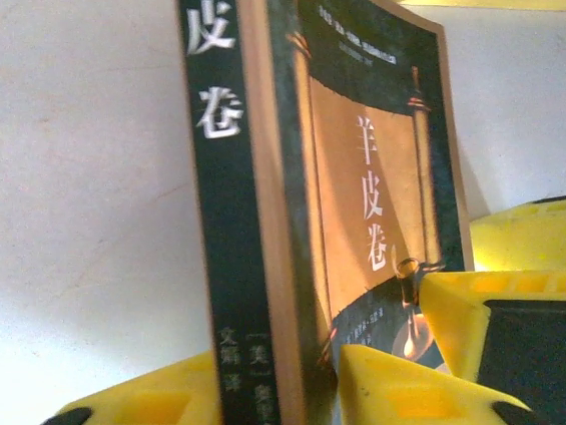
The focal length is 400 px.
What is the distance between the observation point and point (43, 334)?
0.134 meters

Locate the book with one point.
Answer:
[365, 199]

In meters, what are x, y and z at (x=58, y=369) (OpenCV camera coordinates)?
(-0.078, 0.054, 0.135)

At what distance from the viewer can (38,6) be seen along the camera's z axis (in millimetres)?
136

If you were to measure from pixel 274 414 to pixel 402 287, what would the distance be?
0.087 metres

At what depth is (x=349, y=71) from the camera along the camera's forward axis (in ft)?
0.375

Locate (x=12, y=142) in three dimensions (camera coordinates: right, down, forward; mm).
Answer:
(-91, -23, 132)

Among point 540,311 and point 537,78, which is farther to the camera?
point 537,78

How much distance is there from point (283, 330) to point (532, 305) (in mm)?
83

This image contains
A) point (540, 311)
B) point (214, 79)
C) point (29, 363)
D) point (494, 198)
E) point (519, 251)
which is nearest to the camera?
point (214, 79)

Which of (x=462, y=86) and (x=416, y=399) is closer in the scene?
(x=416, y=399)

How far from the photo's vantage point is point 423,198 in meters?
0.156

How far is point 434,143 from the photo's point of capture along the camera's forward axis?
0.166 m

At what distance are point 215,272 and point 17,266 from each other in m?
0.107

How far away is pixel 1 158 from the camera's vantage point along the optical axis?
0.131 meters

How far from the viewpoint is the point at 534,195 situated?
0.675ft

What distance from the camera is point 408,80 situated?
15.1 centimetres

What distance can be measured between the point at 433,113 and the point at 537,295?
0.087 metres
